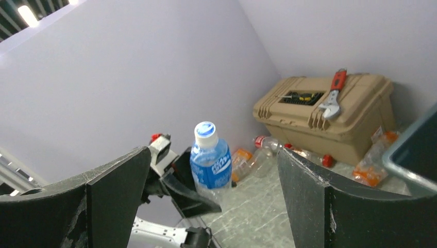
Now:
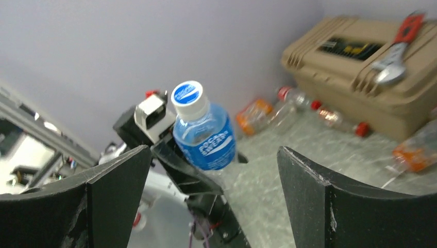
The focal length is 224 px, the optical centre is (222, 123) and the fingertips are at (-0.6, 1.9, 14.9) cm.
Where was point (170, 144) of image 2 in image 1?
[175, 175]
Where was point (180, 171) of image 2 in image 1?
[185, 196]
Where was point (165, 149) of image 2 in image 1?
[172, 179]
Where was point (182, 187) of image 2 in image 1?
[185, 212]
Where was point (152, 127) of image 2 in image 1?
[158, 163]
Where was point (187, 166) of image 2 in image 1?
[191, 191]
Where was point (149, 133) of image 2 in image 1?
[156, 167]
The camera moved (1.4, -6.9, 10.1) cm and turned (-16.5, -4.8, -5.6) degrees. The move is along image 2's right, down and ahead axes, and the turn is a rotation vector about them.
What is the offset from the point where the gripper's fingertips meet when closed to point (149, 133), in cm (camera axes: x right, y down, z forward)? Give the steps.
Same point in image 1: (156, 167)
Lens distortion: small
Corrected for the turn = (156, 167) rotated by (16.5, 4.8, 5.6) degrees = (176, 96)
Parallax in y = 96 − 133 = -37 px
Pixels from centre = 96 − 123 = -27 px
Depth = (focal length × move down − pixels from centre × move ahead) ÷ parallax = (224 × (-6.9) − (-27) × 10.1) ÷ (-37) = (-1545.6 − (-272.7)) ÷ (-37) = -1272.9 ÷ (-37) = 34.4 cm
Right of the camera = (x − centre x) × depth ÷ focal length = (149 − 222) × 34.4 ÷ 224 = -11.2 cm
Down from the camera = (y − centre y) × depth ÷ focal length = (133 − 123) × 34.4 ÷ 224 = 1.5 cm
Offset = (right, down, depth) − fingertips = (-11.2, 1.5, 34.4) − (-0.6, 1.9, 14.9) = (-10.6, -0.4, 19.5) cm
Is that point where the fingertips would close? no
